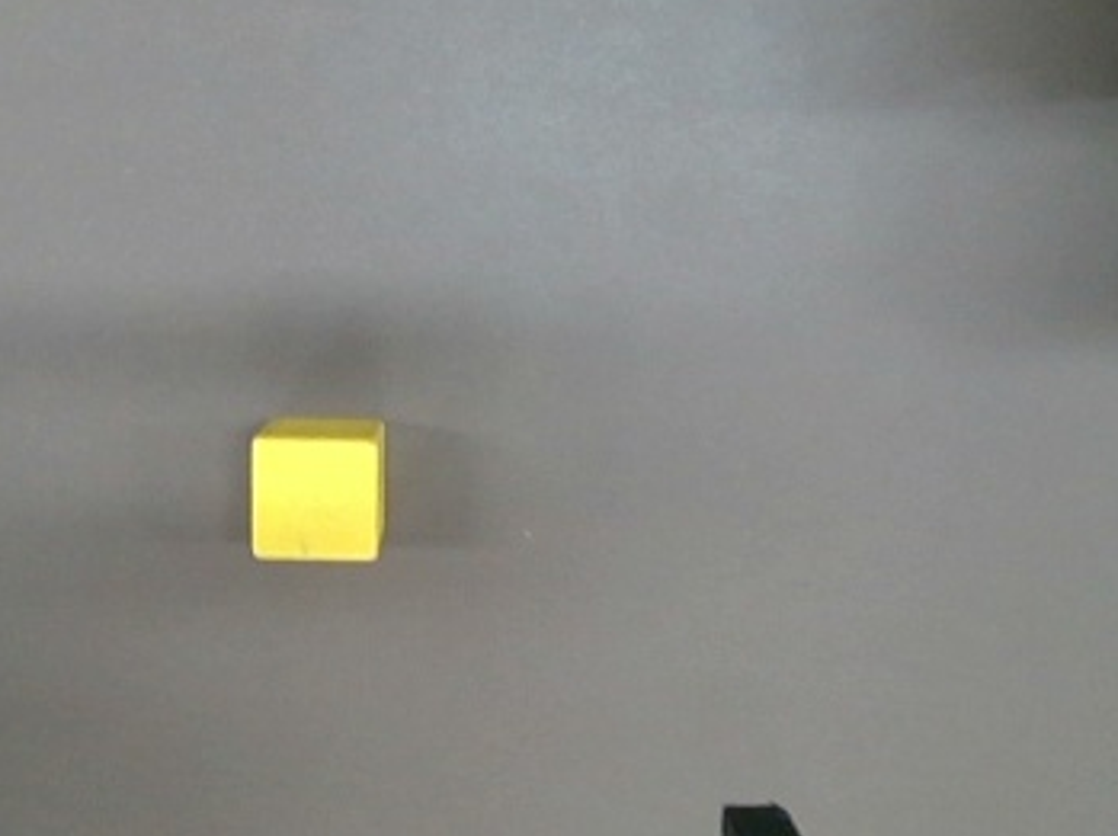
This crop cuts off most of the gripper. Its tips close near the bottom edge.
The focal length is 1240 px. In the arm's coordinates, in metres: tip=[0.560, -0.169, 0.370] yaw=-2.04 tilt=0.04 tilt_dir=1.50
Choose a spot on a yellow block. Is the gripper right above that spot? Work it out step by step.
Yellow block: pixel (315, 462)
Where the gripper would land: (439, 406)
Gap right in the image ≈ -0.047 m
Gap up in the image ≈ -0.015 m
Image right, in the arm's axes = (cos(yaw), sin(yaw)) = (cos(-2.04), sin(-2.04)) = (-0.452, -0.892)
Image up, in the arm's axes = (-sin(yaw), cos(yaw)) = (0.892, -0.452)
Move = gap right · image right + gap up · image up = -0.047 · (-0.452, -0.892) + (-0.015) · (0.892, -0.452) = (0.008, 0.049) m
Target = tip + move = (0.560, -0.169) + (0.008, 0.049) = (0.568, -0.120) m
Length of the move = √(0.008² + 0.049²) = 0.050 m
Lined up (within 0.02 m)? 0.050 ≥ 0.02, so no
